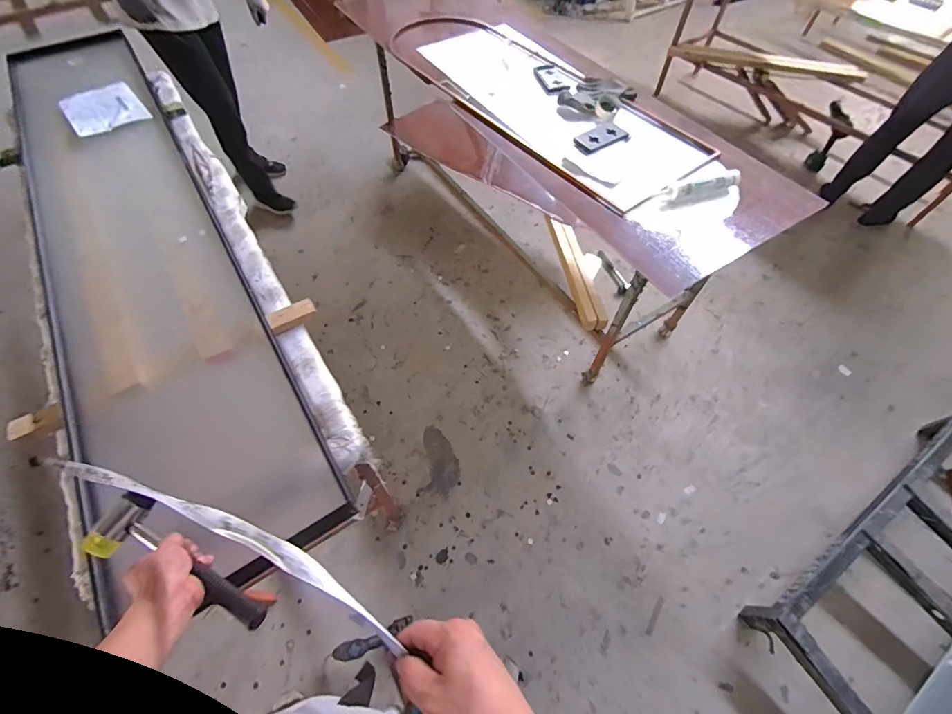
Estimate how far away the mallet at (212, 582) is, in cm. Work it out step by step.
Edges: (98, 521), (275, 601)
Real span ≈ 26.9 cm
Apparent span = √((275 − 98)² + (601 − 521)²) = 194 px
Focal length ≈ 420 px
Depth = focal length × real span / apparent span = 420 × 26.9 / 194 = 58.2 cm
